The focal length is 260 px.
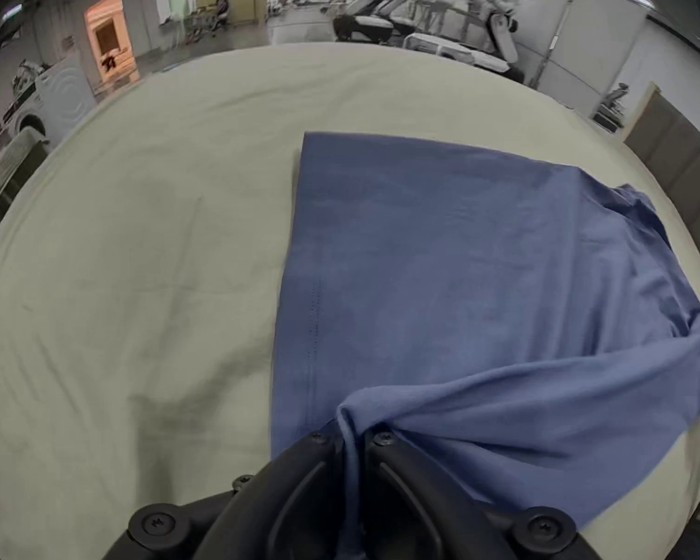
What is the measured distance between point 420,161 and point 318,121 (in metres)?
0.110

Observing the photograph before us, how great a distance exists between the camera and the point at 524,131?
303 millimetres

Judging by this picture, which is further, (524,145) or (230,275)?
(524,145)

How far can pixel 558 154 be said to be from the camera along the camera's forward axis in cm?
28.7

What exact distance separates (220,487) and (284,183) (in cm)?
19.2

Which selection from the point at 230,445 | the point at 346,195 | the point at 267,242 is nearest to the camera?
the point at 230,445

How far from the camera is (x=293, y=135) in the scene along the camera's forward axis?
0.724ft

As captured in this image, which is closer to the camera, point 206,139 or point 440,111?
point 206,139

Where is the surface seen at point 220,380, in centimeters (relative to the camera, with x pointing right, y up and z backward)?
(-6.5, -4.8, -11.3)

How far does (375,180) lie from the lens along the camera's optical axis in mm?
209

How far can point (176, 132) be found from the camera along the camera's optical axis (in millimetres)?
234

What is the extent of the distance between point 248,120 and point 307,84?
0.131m

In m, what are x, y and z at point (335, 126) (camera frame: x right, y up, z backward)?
(-0.015, 0.152, -0.233)

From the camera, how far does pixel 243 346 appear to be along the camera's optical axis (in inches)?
4.79

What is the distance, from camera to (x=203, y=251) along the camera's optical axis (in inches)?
5.85

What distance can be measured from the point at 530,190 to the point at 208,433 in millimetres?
351

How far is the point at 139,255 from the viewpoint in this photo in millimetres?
146

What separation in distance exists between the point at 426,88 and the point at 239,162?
12.59 inches

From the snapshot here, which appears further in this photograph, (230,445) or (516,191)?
(516,191)

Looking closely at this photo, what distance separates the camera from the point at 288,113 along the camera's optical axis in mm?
247

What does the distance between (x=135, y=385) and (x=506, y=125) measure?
0.488 meters

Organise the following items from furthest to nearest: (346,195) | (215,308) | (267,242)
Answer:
(346,195), (267,242), (215,308)

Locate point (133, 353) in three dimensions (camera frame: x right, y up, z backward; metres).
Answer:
(-0.124, -0.038, -0.112)
